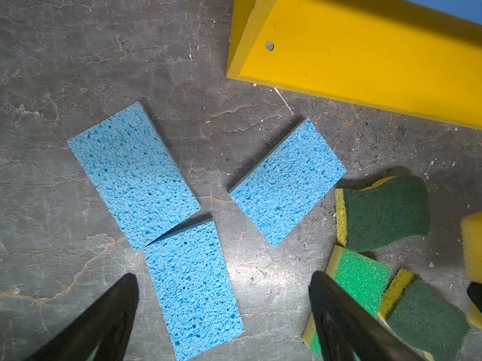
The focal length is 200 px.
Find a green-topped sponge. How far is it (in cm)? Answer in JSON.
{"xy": [383, 212], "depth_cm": 23.3}
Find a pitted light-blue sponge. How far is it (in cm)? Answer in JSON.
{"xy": [120, 151], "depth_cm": 19.6}
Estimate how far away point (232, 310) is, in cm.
21.7
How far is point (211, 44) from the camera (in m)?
0.224
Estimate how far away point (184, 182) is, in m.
0.207
